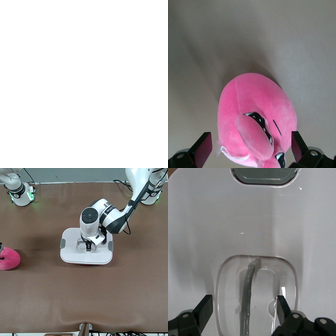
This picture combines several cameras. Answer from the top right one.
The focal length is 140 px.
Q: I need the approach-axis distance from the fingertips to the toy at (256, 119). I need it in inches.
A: 0.3 inches
